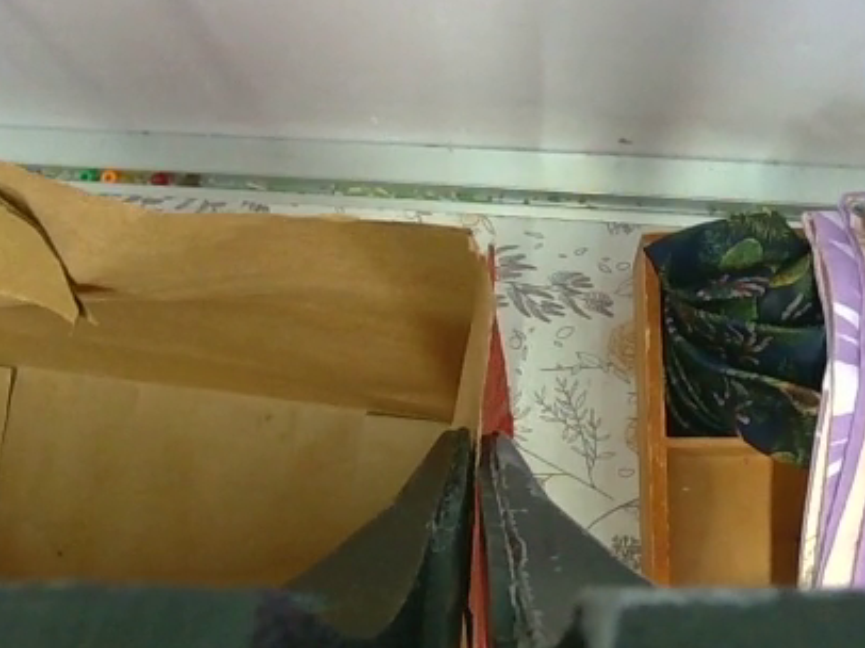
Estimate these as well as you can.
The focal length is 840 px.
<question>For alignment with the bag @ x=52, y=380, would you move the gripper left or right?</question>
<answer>left</answer>
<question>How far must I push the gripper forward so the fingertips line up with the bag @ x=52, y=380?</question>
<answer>74 mm</answer>
